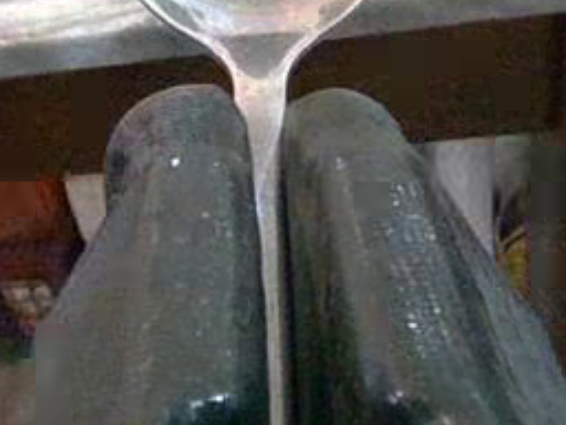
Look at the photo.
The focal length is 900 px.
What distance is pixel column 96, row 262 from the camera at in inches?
2.8 inches
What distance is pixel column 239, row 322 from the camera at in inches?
2.5 inches
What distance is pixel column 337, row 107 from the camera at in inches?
4.0 inches
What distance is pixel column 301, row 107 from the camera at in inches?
4.2 inches
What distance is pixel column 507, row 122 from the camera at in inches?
14.8 inches
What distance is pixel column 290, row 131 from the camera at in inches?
3.9 inches
